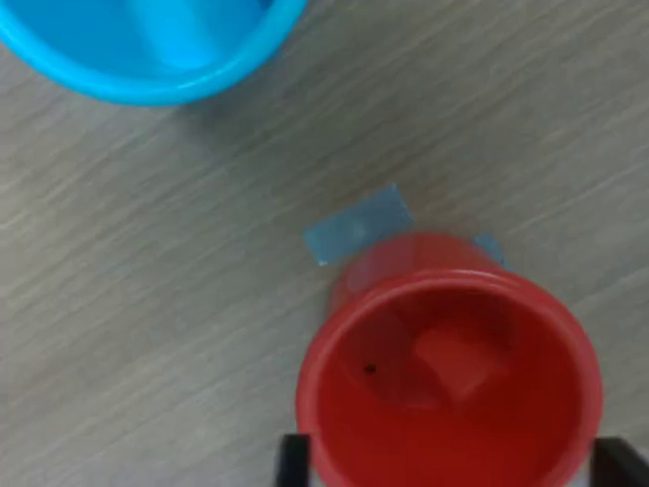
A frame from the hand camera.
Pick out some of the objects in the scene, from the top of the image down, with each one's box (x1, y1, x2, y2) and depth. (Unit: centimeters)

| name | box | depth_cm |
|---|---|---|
| blue plastic bowl | [0, 0, 306, 106] | 21.6 |
| blue tape piece | [303, 185, 414, 266] | 25.2 |
| red plastic cup | [297, 233, 602, 487] | 26.4 |
| blue tape piece | [473, 233, 512, 271] | 25.5 |

